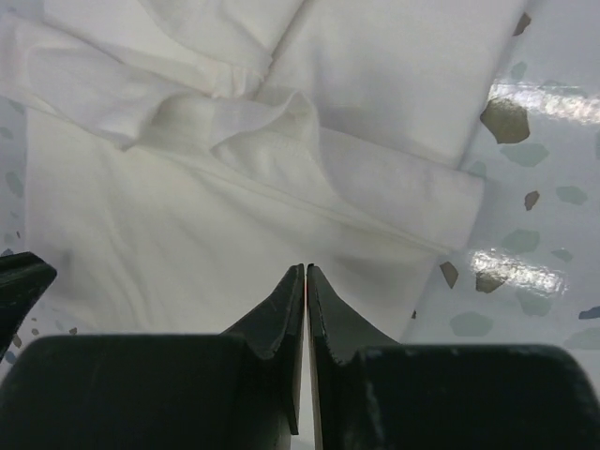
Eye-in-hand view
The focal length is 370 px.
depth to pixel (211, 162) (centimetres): 18
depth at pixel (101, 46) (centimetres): 20
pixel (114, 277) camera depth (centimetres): 23
